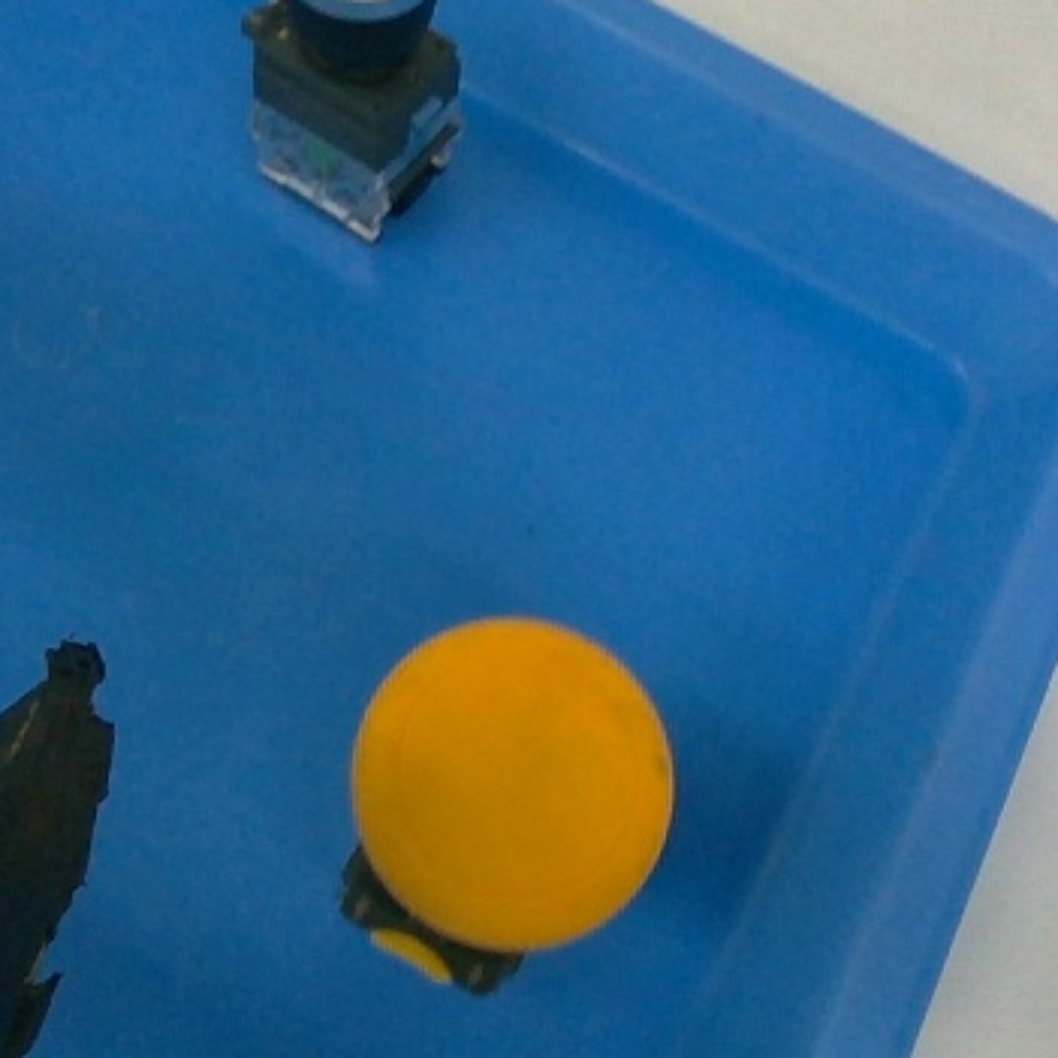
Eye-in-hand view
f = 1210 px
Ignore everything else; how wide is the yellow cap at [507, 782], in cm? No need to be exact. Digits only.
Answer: 4
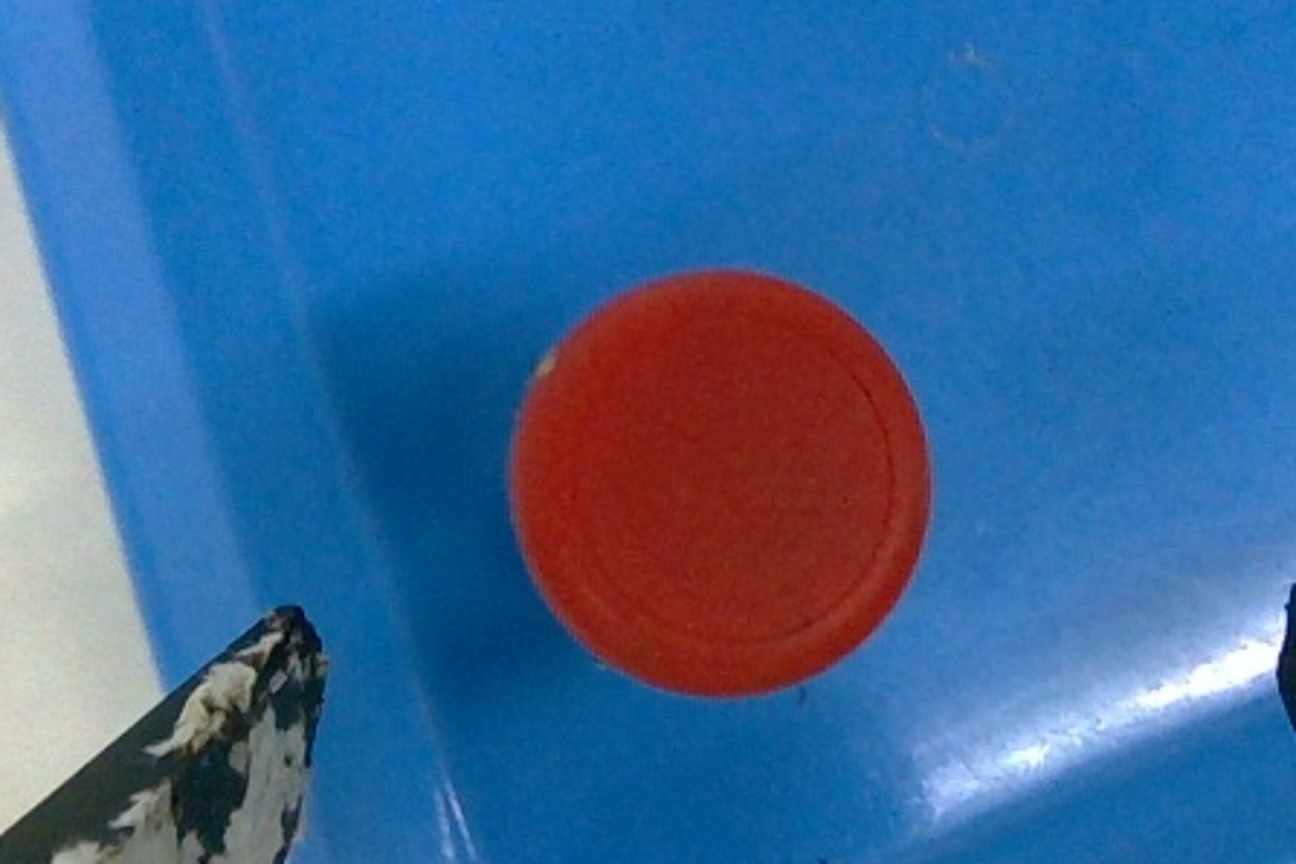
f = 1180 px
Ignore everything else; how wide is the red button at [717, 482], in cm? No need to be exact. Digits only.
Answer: 4
